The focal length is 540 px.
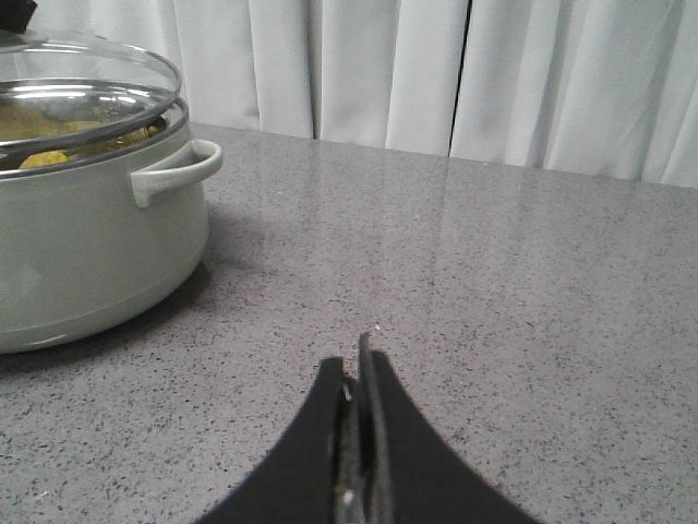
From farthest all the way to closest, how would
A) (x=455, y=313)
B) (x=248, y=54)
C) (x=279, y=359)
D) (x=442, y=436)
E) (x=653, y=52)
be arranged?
(x=248, y=54) > (x=653, y=52) > (x=455, y=313) > (x=279, y=359) > (x=442, y=436)

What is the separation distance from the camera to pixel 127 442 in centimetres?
30.7

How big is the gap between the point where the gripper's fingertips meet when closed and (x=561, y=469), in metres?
0.237

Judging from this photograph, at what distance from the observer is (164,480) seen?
11.29 inches

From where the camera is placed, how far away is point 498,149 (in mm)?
722

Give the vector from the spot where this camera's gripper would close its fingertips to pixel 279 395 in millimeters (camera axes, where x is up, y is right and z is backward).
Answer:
(-61, -45, -225)

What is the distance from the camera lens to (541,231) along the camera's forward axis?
1.819ft

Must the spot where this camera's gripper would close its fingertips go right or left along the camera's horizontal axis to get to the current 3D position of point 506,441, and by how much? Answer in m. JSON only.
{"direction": "right", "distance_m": 0.091}

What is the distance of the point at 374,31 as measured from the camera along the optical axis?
70.4cm

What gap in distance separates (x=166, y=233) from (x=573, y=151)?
0.535m

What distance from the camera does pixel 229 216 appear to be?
1.830 feet

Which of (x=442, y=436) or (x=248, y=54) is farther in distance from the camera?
(x=248, y=54)

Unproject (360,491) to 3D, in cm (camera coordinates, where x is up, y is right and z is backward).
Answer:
(-4.6, 0.3, -10.2)

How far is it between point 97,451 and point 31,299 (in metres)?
0.100

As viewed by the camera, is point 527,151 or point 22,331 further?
point 527,151

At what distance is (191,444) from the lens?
30.7 centimetres

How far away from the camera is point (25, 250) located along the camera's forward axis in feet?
1.020

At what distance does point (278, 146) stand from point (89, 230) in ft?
1.458

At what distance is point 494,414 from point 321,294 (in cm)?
16.8

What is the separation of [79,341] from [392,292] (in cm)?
23.7

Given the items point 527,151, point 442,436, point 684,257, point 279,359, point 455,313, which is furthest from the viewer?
point 527,151

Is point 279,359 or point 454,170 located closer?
point 279,359

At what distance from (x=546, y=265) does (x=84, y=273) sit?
0.380m

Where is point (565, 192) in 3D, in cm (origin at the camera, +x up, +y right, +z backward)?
(6.8, 26.2, -64.5)

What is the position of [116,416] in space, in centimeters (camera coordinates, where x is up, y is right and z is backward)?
(-9.9, -13.7, -32.3)

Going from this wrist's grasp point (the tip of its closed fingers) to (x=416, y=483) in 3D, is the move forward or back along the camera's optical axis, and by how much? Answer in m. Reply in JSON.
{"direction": "back", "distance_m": 0.048}

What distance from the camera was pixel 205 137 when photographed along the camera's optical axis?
2.522 feet
